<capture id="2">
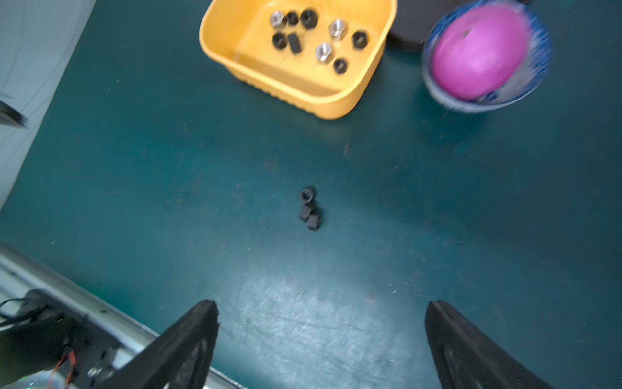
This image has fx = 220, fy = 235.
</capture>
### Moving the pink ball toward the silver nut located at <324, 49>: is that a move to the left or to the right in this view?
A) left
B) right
A)

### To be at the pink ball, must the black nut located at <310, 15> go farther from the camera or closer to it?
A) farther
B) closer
B)

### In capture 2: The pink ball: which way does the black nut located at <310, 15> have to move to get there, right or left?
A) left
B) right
B)

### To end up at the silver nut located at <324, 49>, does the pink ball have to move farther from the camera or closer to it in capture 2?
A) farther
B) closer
A)

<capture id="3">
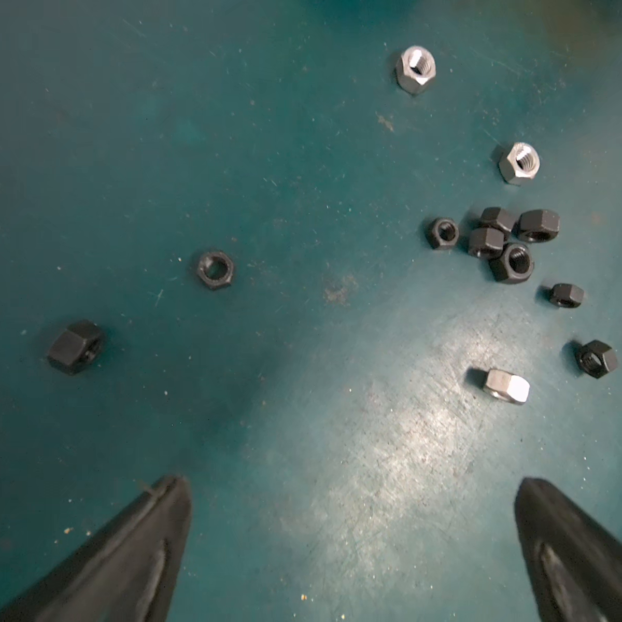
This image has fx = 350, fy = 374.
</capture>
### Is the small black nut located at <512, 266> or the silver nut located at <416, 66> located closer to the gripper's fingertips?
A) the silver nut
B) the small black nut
B)

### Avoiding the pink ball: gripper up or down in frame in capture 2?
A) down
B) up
A)

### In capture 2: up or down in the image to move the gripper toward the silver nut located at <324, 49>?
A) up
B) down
A)

